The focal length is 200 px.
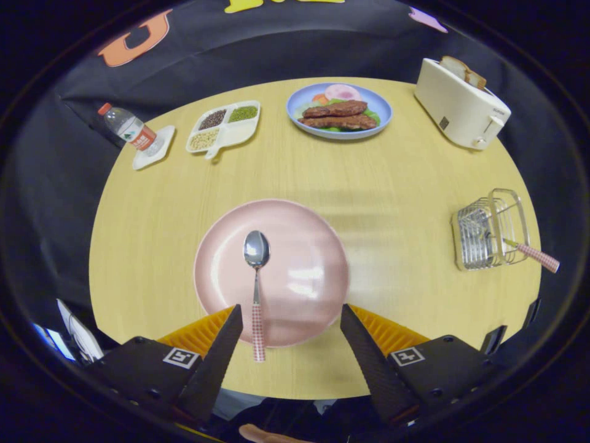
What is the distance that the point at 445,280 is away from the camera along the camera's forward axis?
212mm

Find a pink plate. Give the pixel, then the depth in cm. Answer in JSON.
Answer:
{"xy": [303, 246], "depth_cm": 25.5}

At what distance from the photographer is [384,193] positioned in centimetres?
27.2

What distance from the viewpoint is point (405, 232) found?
0.817ft

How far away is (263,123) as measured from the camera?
0.36 metres

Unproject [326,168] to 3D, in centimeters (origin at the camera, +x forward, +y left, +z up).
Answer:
(30.1, -4.9, 9.6)

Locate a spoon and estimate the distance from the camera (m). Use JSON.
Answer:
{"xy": [256, 263], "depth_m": 0.253}

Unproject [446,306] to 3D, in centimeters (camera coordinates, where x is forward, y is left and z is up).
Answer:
(19.9, -22.3, -14.1)

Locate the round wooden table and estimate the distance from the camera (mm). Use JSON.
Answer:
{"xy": [389, 184], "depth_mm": 275}

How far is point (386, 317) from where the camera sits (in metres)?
0.22

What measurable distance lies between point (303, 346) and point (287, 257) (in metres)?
0.15

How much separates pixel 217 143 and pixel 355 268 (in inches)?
13.41

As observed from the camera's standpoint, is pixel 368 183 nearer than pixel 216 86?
Yes

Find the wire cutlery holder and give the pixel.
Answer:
[490,229]

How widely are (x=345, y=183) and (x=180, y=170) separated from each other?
32.2 cm

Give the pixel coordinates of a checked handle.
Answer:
(536, 255)

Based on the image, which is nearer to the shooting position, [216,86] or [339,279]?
[339,279]

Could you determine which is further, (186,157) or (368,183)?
(186,157)

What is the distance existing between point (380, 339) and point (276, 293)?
17.5 cm

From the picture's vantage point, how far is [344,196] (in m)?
0.28

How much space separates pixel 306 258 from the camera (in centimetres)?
25.0

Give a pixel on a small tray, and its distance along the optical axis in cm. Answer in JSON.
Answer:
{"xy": [166, 138], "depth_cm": 37.9}

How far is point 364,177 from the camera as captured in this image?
0.29 meters
